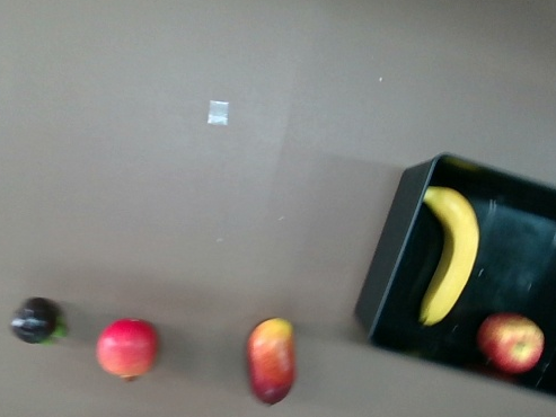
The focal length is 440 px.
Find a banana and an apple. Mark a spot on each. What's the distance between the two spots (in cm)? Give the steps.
Banana: at (451, 254), depth: about 57.3 cm
Apple: at (511, 342), depth: about 56.2 cm
Difference across the image: about 13.5 cm
Depth difference = 57.3 - 56.2 = 1.1 cm
Straight-line distance = sqrt(difference across the image^2 + depth difference^2) = sqrt(13.5^2 + 1.1^2) = 13.5 cm
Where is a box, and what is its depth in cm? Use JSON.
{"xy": [389, 263], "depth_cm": 53.1}
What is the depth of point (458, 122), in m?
0.574
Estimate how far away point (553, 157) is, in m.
0.581
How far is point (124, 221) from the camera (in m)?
0.602
